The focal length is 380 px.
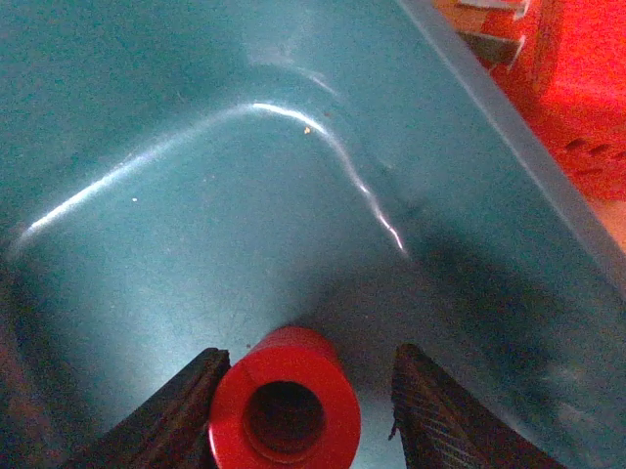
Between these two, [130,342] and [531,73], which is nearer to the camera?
[531,73]

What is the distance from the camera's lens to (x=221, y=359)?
86 millimetres

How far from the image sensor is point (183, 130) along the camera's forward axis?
5.21 inches

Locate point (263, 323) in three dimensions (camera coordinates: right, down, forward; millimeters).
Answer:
(-15, 30, 125)

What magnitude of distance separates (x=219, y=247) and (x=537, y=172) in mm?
96

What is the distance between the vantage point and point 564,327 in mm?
79

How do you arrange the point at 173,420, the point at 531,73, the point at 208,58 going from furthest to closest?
the point at 208,58
the point at 531,73
the point at 173,420

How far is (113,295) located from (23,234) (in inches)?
1.47

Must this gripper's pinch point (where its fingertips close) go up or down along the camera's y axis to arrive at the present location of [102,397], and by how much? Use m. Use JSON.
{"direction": "down", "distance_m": 0.021}

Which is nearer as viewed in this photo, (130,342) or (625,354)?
(625,354)

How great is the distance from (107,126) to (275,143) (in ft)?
0.176

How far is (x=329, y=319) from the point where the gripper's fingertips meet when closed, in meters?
0.030

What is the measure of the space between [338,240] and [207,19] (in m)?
0.075

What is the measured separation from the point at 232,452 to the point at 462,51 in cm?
8.9

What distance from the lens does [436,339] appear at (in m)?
0.121

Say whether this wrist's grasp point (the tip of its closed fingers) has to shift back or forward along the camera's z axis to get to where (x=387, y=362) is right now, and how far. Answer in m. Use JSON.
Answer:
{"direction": "forward", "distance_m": 0.026}

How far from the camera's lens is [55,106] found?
10.3 centimetres

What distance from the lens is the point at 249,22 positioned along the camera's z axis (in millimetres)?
100

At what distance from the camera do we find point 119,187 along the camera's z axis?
0.436 feet

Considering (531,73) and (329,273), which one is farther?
(329,273)

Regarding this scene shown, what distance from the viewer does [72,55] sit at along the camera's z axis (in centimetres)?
9.4

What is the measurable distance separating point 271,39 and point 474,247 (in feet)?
0.255

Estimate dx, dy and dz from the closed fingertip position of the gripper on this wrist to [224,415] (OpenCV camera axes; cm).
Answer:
(-1.8, 0.3, -2.1)

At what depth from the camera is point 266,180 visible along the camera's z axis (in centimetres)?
13.2

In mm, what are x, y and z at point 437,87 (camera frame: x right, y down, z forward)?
(25, -29, 75)

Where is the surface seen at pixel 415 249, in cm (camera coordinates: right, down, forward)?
(3.4, 0.6, 12.2)

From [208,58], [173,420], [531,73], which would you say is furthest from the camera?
[208,58]
